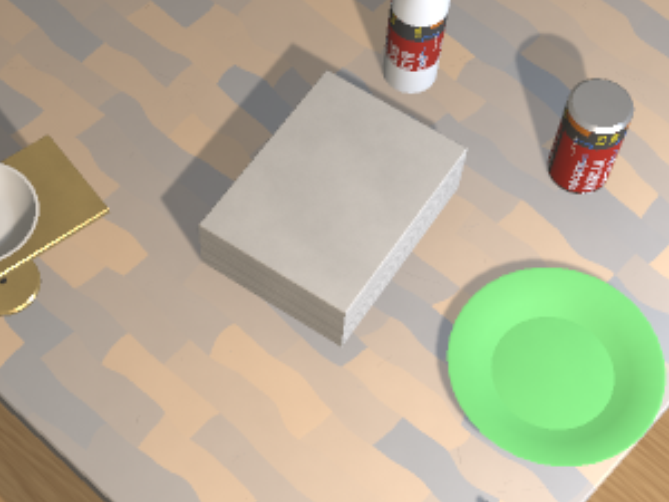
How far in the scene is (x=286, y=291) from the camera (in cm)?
136.0

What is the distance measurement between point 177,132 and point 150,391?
11.80 inches

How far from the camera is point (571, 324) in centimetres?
140.6

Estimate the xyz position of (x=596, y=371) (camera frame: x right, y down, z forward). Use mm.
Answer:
(257, 118, 1382)

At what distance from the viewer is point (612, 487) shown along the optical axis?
7.120 feet

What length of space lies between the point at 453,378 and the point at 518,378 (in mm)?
70

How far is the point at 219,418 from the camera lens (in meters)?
1.344

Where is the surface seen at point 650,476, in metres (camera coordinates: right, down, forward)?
(0.491, 0.350, 2.182)

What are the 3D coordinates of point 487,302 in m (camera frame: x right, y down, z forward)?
(0.152, 0.051, 1.397)

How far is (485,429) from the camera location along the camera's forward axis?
1.326 m

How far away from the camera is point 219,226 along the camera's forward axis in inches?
53.57

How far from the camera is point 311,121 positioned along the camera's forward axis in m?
1.425

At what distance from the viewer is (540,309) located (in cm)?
141.0

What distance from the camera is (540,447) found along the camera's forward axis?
1329mm
